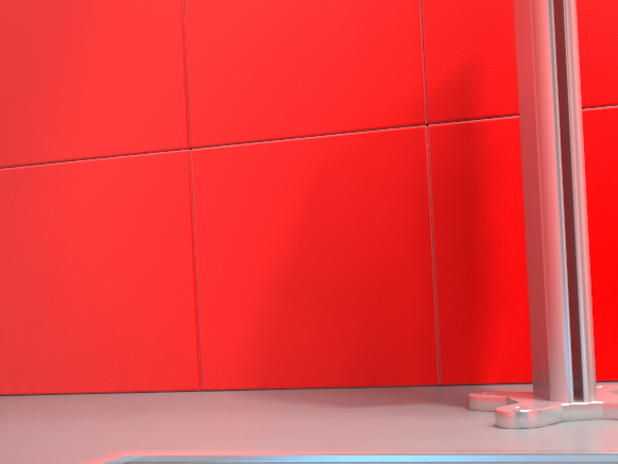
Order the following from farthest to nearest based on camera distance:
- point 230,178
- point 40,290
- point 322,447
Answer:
point 40,290 > point 230,178 > point 322,447

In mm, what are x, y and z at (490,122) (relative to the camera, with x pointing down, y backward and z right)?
(-205, -1765, 340)

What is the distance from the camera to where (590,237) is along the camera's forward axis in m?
1.69

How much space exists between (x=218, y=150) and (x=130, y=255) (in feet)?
0.96

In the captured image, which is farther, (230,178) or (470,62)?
(230,178)

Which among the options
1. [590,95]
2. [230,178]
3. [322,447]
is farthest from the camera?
[230,178]

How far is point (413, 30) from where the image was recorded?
71.9 inches

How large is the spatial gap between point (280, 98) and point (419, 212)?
371 mm

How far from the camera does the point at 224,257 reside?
1934 millimetres

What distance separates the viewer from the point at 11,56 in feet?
7.01

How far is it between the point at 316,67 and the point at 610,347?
0.78m

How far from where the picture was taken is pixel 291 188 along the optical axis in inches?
74.6

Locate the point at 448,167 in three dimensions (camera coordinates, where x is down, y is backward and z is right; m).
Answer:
(-0.12, -1.79, 0.27)

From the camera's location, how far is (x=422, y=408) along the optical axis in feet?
4.64

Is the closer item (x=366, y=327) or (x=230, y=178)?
(x=366, y=327)

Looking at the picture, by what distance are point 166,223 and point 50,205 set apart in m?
0.28

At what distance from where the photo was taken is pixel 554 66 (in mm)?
1225

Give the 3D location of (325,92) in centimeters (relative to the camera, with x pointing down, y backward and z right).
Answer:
(-27, -188, 3)

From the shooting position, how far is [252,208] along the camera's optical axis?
6.30ft

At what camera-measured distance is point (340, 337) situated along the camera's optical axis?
184 cm

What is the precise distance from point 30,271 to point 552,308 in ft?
4.18

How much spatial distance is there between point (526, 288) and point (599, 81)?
1.31 feet

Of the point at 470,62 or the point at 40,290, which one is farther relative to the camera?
the point at 40,290
